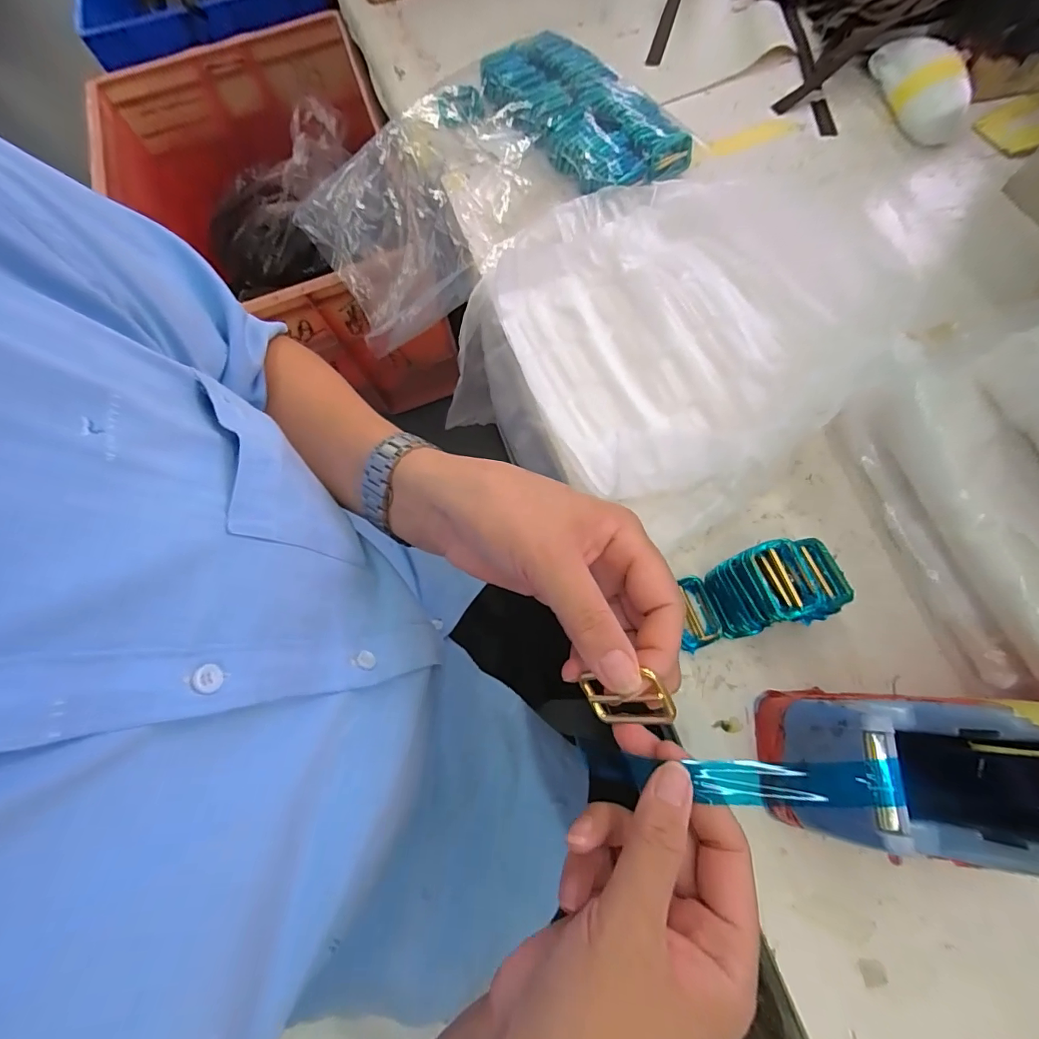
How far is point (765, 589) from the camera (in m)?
0.27
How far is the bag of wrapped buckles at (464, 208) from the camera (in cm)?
47.5
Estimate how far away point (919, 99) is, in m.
0.43
